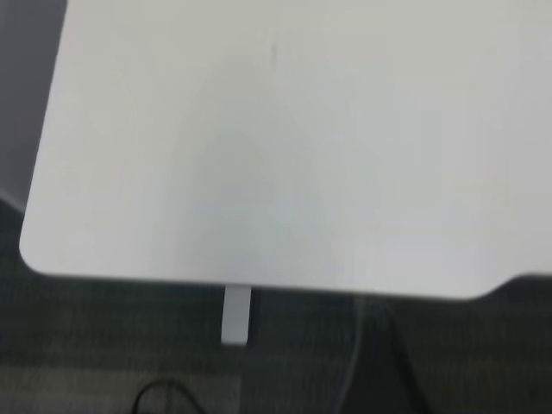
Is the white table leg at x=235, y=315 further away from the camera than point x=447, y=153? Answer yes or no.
yes
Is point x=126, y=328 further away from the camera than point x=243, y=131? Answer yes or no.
yes
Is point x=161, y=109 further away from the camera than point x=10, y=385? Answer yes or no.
no
